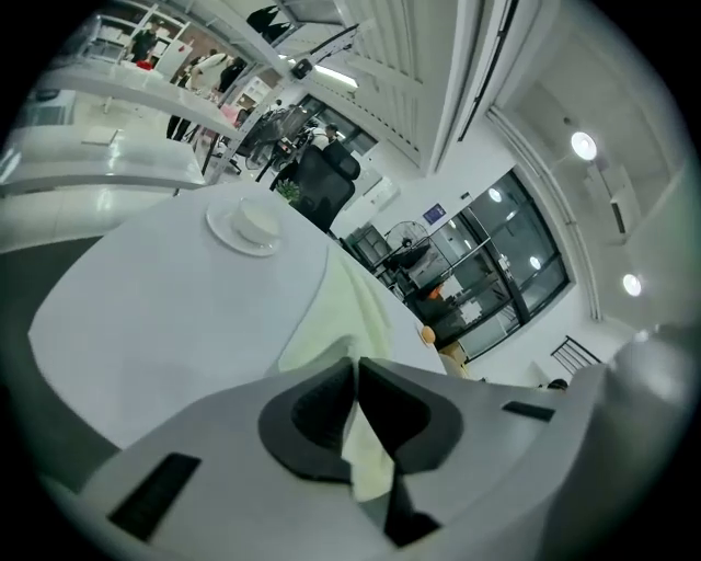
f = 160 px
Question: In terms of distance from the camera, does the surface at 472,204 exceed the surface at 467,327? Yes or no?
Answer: No.

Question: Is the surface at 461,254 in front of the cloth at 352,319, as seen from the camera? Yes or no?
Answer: No.

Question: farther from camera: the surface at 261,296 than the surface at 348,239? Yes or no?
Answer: No.

